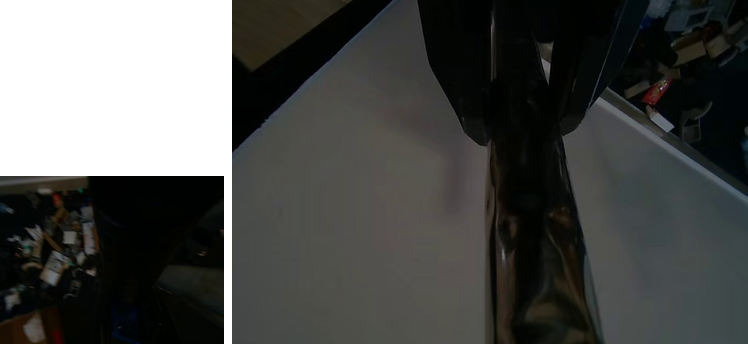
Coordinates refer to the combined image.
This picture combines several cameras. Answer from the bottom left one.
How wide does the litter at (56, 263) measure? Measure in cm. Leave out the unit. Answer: 9.6
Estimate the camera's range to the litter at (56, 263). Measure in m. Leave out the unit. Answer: 0.705
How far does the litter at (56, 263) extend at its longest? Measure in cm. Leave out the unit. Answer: 16.0
